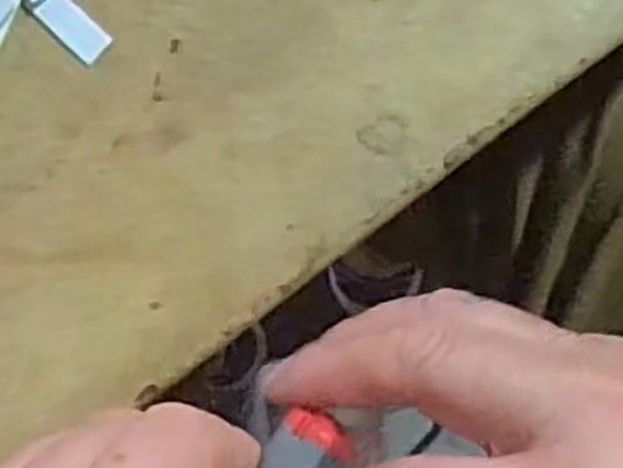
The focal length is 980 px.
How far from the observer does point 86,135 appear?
271mm

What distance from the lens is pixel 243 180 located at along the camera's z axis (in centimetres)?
27.0

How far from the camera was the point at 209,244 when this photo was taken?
10.60 inches

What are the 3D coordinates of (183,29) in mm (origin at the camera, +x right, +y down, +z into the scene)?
(-36, -57, 272)

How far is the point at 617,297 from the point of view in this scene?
0.401 meters

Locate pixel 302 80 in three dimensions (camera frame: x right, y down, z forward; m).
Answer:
(-0.003, -0.042, 0.270)

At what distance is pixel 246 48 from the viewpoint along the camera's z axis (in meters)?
0.272

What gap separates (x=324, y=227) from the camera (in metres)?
0.267

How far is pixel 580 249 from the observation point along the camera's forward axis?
404 mm

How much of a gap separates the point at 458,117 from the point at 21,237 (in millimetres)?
125

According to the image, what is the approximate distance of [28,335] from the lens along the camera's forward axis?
269mm

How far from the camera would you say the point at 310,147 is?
0.269 metres

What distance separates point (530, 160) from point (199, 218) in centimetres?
18.6

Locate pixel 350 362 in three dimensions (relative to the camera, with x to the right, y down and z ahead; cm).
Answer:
(0.9, 3.1, 24.0)

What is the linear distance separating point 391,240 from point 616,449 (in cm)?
24.4

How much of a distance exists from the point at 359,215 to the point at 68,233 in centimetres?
8.1
